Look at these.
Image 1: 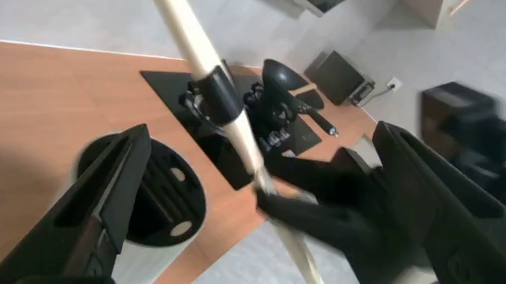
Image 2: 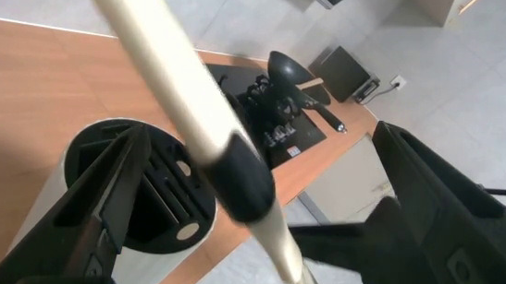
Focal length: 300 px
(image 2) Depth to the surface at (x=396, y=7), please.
Close to 5.8 feet.
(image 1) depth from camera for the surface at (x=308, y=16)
Its depth is about 4.2 feet.
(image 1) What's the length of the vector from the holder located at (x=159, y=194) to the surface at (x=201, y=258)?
I'd say 0.9 feet.
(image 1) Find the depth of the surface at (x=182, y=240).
About 0.9 feet from the camera.
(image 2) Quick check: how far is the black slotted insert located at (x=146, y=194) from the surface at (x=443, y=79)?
My estimate is 6.5 feet.
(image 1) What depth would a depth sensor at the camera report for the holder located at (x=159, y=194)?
1.0 feet or so.
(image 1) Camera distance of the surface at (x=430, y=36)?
5.9 feet or so.
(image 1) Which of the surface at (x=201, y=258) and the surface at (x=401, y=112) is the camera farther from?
The surface at (x=401, y=112) is further away.
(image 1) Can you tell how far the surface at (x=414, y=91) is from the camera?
About 6.1 feet from the camera.
